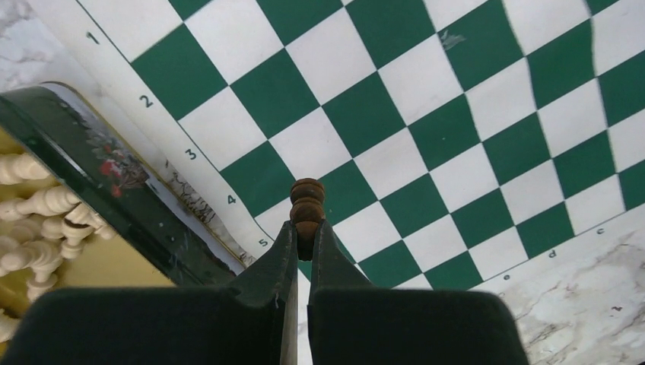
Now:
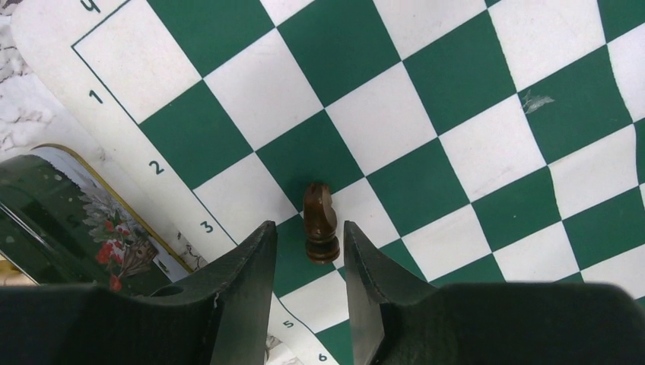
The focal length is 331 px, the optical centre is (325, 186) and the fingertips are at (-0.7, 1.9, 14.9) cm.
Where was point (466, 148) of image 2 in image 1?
[400, 80]
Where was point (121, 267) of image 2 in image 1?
[120, 180]
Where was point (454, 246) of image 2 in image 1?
[397, 166]
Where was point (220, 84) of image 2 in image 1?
[198, 26]
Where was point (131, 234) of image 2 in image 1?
[126, 159]
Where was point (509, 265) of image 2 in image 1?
[443, 183]
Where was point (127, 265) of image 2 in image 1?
[124, 181]
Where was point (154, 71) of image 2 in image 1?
[142, 15]
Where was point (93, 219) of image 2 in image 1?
[95, 141]
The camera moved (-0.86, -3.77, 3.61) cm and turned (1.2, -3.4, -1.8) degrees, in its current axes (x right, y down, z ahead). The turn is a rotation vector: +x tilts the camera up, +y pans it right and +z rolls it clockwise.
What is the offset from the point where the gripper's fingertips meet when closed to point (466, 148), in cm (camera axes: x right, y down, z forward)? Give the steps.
In image 1: (400, 80)
Lens distortion: small
Without the rotation = (400, 80) rotated by (-1.2, 3.4, 1.8) degrees = (424, 89)
Parallax in y = 89 - 148 = -59 px
Pixels from centre = 89 - 186 = -97 px
Depth = (focal length × move down - pixels from centre × move ahead) / parallax = (331 × (-3.77) - (-97) × 3.61) / (-59) = (-1247.87 - (-350.17)) / (-59) = -897.7 / (-59) = 15.2 cm
Right of the camera = (x - centre x) × depth / focal length = (466 - 325) × 15.2 / 331 = 6.5 cm
Down from the camera = (y - centre y) × depth / focal length = (148 - 186) × 15.2 / 331 = -1.7 cm
From the fingertips = (right, down, depth) - fingertips = (6.5, -1.7, 15.2) - (-0.7, 1.9, 14.9) = (7.2, -3.6, 0.3) cm
Would the fingertips close on that exact spot? no
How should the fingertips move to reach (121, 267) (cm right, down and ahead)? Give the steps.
In image 1: (120, 180)
Lens distortion: small
Without the rotation = (120, 180) rotated by (-1.2, 3.4, 1.8) degrees = (146, 181)
Parallax in y = 181 - 267 = -86 px
Pixels from centre = 181 - 186 = -5 px
Depth = (focal length × move down - pixels from centre × move ahead) / parallax = (331 × (-3.77) - (-5) × 3.61) / (-86) = (-1247.87 - (-18.05)) / (-86) = -1229.82 / (-86) = 14.3 cm
Right of the camera = (x - centre x) × depth / focal length = (121 - 325) × 14.3 / 331 = -8.8 cm
Down from the camera = (y - centre y) × depth / focal length = (267 - 186) × 14.3 / 331 = 3.5 cm
From the fingertips = (right, down, depth) - fingertips = (-8.8, 3.5, 14.3) - (-0.7, 1.9, 14.9) = (-8.1, 1.6, -0.6) cm
Would the fingertips close on that exact spot? no
